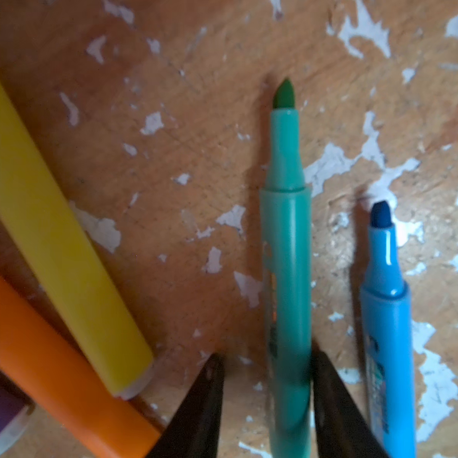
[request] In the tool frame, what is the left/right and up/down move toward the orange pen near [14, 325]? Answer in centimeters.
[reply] 8 centimetres left, 2 centimetres up
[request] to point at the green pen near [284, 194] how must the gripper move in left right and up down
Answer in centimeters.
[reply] 1 centimetre right, 6 centimetres up
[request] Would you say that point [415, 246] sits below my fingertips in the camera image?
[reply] no
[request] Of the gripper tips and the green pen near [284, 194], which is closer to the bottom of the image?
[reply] the gripper tips
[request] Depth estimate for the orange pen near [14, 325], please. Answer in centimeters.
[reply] about 8 centimetres
